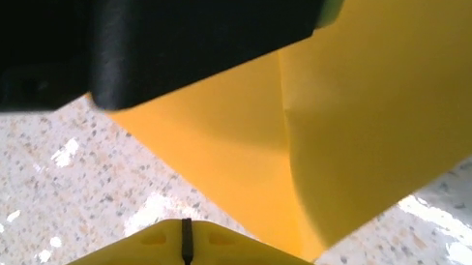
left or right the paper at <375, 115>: right
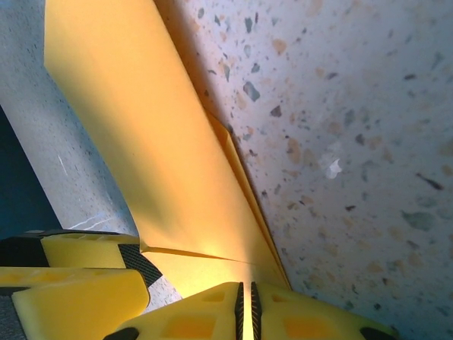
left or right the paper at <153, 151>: left
